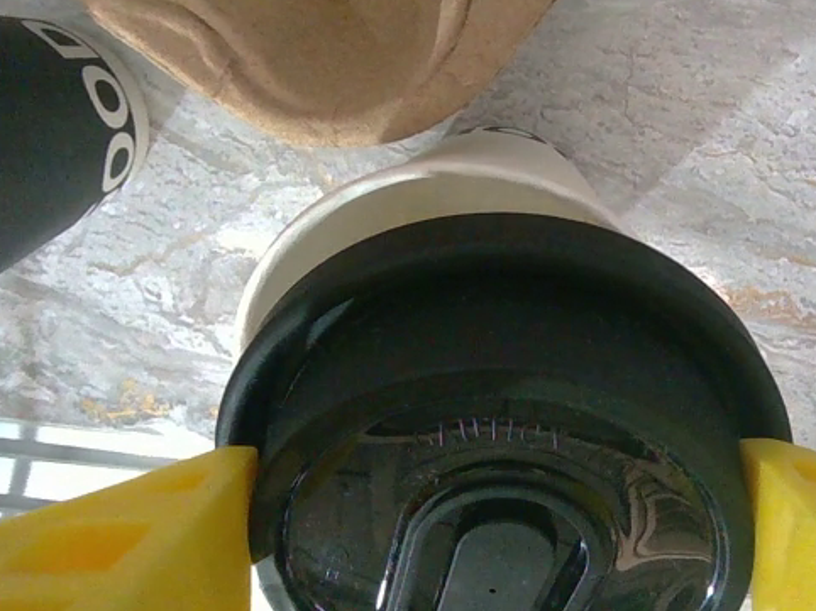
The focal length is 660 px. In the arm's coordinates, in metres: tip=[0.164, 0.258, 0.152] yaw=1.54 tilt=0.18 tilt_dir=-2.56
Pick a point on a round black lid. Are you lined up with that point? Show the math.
Round black lid: pixel (498, 449)
Going straight down, the gripper lands at: (499, 479)
Offset right in the image ≈ 0.001 m
Offset up in the image ≈ 0.011 m
Image right, in the arm's axes = (cos(yaw), sin(yaw)) = (cos(1.54), sin(1.54)) = (0.031, 1.000)
Image up, in the arm's axes = (-sin(yaw), cos(yaw)) = (-1.000, 0.031)
Move = offset right · image right + offset up · image up = 0.001 · (0.031, 1.000) + 0.011 · (-1.000, 0.031) = (-0.011, 0.001) m
Goal = tip + move = (0.164, 0.258) + (-0.011, 0.001) = (0.153, 0.259) m
Length of the move = √((-0.011)² + 0.001²) = 0.011 m
Lined up (within 0.02 m)? 0.011 < 0.02, so yes
